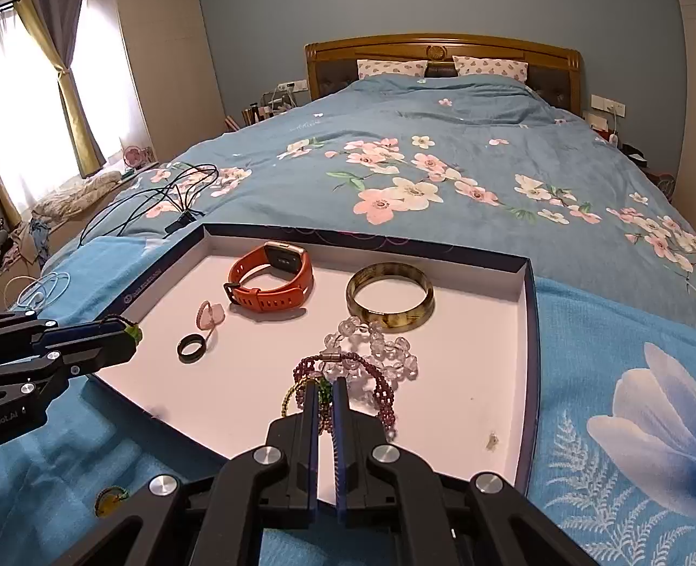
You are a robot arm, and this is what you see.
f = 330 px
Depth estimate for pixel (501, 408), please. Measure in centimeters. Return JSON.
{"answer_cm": 15.9}
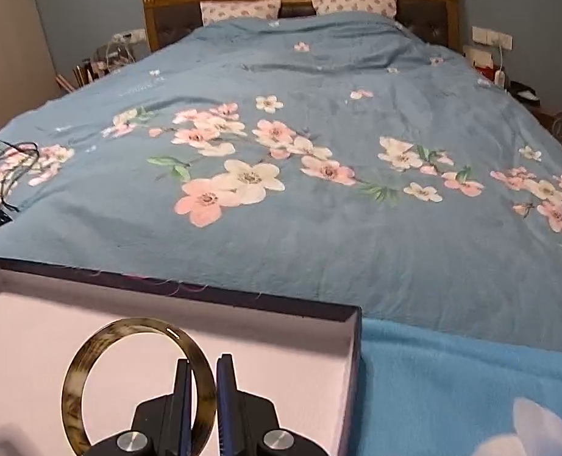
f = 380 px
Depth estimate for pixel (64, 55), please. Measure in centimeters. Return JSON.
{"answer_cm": 226.7}
